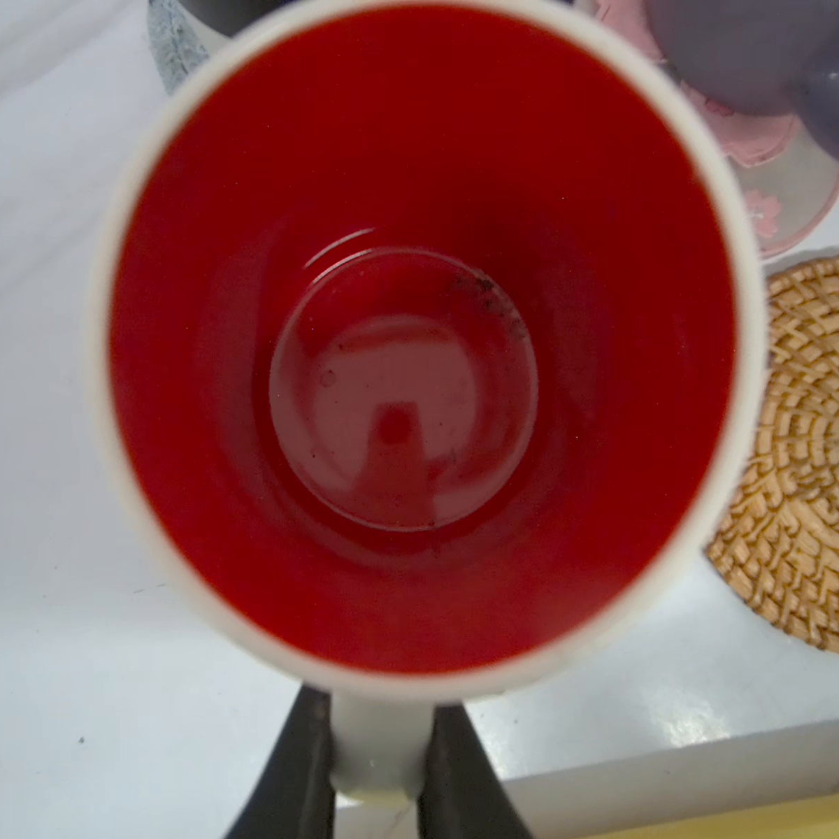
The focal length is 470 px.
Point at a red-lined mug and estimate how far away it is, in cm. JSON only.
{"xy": [447, 461], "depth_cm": 13.0}
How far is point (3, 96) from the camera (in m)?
0.15
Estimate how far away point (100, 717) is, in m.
0.14
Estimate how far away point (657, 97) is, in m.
0.06
